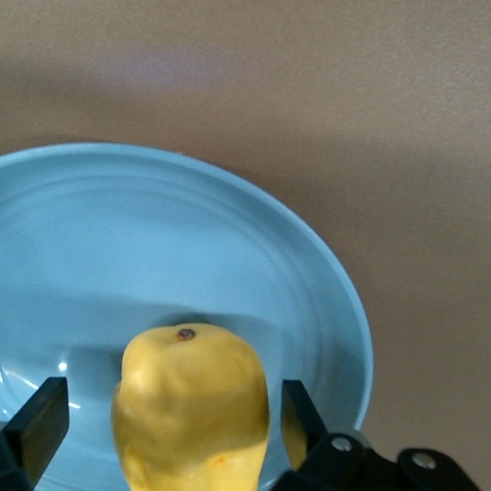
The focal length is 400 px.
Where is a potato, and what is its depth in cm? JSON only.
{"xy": [191, 405], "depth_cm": 12.6}
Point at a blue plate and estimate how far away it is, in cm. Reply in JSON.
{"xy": [79, 247], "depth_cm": 15.0}
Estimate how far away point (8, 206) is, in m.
0.140
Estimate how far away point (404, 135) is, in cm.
14.1
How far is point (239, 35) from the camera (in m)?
0.128
